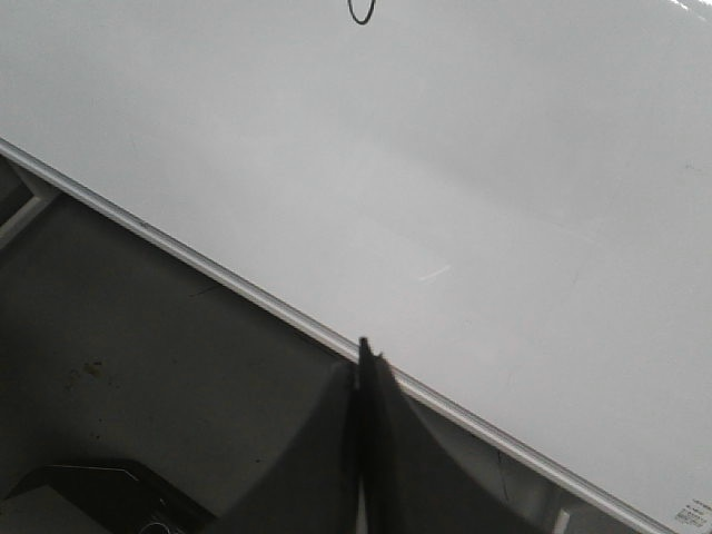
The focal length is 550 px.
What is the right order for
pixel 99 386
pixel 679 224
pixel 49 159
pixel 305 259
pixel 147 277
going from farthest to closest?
pixel 147 277
pixel 99 386
pixel 49 159
pixel 305 259
pixel 679 224

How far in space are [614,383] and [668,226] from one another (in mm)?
123

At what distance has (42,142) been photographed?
21.02 inches

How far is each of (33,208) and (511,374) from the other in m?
1.291

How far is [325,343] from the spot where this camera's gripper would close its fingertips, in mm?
374

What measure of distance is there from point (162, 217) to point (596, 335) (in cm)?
37.8

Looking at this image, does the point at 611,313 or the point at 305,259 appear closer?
the point at 611,313

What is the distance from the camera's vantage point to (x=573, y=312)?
384 millimetres

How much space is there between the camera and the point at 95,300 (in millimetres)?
1237

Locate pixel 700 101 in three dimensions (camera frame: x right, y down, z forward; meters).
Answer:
(0.190, -0.083, 0.302)

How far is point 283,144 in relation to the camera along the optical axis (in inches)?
16.79

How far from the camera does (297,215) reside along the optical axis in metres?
0.448

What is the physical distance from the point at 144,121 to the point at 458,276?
0.971 feet

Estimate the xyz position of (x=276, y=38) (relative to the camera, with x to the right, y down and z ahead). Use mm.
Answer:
(-54, -154, 394)

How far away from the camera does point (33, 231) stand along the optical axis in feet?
4.305

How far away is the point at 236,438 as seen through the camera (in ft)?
3.652

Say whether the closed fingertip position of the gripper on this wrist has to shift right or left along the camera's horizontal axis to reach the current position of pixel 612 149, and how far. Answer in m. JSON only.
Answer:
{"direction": "right", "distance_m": 0.153}

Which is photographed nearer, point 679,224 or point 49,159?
point 679,224

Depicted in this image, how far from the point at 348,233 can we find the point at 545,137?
0.537 feet

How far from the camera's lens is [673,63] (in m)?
0.300

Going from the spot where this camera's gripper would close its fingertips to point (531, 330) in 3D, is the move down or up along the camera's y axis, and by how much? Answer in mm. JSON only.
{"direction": "down", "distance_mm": 24}

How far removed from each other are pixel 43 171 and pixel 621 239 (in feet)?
1.702

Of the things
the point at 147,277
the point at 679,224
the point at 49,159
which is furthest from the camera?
the point at 147,277

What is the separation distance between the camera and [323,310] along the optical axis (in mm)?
478

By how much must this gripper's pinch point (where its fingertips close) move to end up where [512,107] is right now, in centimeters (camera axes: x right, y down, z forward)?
(9.7, -12.4, 22.8)

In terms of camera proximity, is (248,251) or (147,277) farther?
(147,277)

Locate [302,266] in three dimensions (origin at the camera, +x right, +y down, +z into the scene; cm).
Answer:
(-4.3, 1.0, 46.7)
